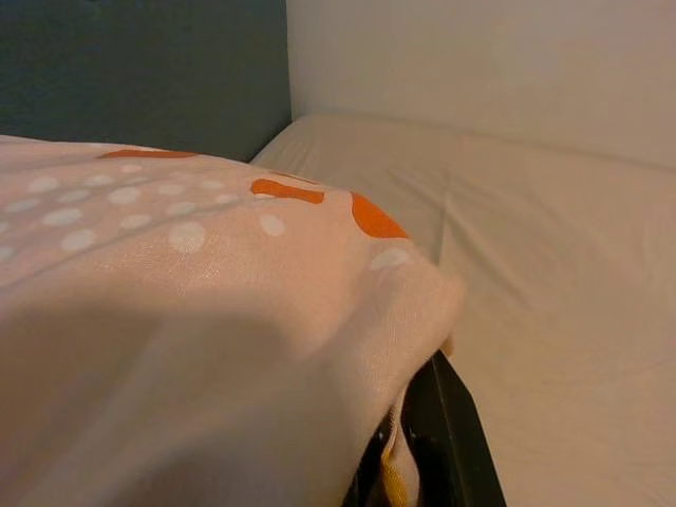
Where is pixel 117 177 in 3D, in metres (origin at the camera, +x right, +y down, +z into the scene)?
(-0.067, -0.021, 0.128)

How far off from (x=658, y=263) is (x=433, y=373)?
2.189 feet

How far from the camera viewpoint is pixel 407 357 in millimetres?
69

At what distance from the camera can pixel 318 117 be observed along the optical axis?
89.3cm

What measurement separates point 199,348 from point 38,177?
88 mm

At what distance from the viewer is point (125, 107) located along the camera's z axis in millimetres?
457

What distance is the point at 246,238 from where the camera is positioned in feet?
0.296

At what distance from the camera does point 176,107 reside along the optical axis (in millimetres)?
538

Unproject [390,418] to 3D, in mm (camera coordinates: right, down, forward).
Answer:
(8, 26, 66)

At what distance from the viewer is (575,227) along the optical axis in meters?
0.638

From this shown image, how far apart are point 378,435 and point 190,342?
3.7 cm

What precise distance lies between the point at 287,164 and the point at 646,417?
618 millimetres

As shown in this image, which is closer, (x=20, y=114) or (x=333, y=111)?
(x=20, y=114)

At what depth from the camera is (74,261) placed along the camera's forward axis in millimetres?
85

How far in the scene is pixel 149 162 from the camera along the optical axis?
14.8cm

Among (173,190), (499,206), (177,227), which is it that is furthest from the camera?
(499,206)

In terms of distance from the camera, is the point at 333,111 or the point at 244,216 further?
the point at 333,111

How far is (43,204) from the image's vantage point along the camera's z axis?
4.41 inches

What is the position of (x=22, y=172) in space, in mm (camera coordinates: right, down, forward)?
(-98, -23, 130)

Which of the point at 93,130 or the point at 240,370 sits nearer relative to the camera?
the point at 240,370

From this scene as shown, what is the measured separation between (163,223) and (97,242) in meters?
0.018

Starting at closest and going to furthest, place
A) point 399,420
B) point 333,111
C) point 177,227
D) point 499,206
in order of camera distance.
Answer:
point 399,420, point 177,227, point 499,206, point 333,111

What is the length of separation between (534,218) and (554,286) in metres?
0.150
